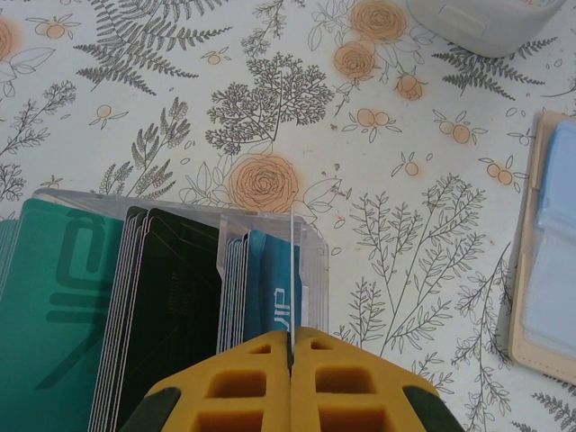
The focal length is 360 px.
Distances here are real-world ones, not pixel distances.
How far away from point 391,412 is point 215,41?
0.232 meters

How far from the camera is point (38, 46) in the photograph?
0.708 feet

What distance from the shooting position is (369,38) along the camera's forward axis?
238 mm

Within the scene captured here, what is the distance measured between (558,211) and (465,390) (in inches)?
4.48

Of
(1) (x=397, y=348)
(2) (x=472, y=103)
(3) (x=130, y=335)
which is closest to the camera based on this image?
(3) (x=130, y=335)

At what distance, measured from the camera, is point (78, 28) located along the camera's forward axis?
222 millimetres

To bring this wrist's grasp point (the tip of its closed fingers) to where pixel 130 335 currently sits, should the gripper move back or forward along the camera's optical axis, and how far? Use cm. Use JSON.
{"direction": "forward", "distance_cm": 2.0}

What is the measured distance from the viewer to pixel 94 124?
20.3cm

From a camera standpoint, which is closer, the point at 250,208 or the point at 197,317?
the point at 197,317

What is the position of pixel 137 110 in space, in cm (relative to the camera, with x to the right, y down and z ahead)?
(-8.7, -6.3, 20.8)

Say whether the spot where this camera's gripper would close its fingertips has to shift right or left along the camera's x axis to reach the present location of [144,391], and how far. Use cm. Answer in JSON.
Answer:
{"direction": "left", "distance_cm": 4.7}

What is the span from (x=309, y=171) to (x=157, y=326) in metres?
0.121

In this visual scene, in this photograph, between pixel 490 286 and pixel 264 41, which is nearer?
pixel 490 286

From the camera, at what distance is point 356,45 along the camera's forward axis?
235 mm

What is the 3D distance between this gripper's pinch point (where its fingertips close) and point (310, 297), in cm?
8.9

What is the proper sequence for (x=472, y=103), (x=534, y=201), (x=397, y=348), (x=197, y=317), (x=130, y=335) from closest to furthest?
(x=130, y=335) → (x=197, y=317) → (x=397, y=348) → (x=534, y=201) → (x=472, y=103)

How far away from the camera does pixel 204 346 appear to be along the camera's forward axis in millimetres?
133

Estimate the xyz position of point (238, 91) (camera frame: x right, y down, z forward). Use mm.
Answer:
(-28, -77, 217)

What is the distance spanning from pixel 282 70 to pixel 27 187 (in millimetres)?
161

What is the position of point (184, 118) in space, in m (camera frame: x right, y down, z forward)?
(-0.059, -0.058, 0.209)

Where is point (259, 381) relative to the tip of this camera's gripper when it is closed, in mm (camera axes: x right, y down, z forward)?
(-7, -2, -23)

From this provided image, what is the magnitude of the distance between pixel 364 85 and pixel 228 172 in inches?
4.13

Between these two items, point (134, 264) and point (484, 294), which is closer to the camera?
point (134, 264)

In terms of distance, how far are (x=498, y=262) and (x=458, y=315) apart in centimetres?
4.0

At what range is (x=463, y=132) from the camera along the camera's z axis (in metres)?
0.222

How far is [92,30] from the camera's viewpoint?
222mm

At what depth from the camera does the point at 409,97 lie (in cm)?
22.6
